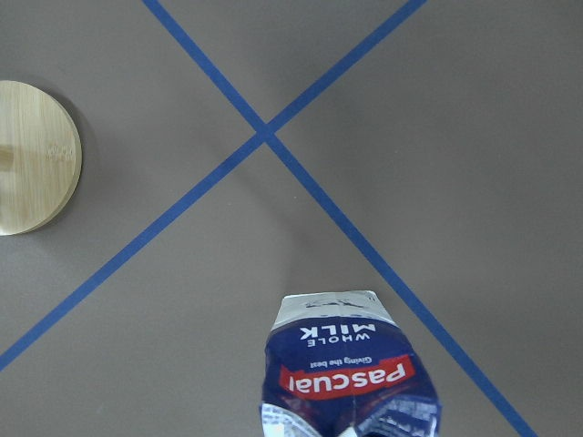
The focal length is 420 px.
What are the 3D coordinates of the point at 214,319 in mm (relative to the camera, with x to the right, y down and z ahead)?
(-64, 82, 349)

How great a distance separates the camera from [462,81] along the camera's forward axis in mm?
342

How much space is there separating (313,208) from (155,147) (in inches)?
5.60

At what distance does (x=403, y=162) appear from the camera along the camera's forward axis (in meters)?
0.344

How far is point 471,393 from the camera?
1.107ft

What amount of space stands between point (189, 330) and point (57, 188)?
0.159 meters

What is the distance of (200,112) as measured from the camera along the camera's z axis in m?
0.353

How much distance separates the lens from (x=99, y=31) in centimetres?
35.8

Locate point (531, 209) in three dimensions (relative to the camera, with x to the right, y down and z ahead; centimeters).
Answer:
(19.2, -0.8, 33.8)

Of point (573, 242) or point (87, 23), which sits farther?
point (87, 23)

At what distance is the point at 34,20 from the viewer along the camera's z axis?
1.187 ft

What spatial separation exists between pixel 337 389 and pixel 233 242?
0.194 m

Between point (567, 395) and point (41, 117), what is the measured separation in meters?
0.481

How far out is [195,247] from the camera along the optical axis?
0.351 m

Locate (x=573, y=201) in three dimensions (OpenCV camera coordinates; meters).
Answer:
(0.225, -0.015, 0.336)

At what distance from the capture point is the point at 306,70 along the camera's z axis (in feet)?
1.145

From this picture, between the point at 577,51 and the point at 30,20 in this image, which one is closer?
the point at 577,51

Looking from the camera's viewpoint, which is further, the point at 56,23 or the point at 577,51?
the point at 56,23

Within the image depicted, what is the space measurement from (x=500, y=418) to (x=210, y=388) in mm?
234

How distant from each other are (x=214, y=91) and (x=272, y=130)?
5.9cm

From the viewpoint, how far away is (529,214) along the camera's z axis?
338 mm
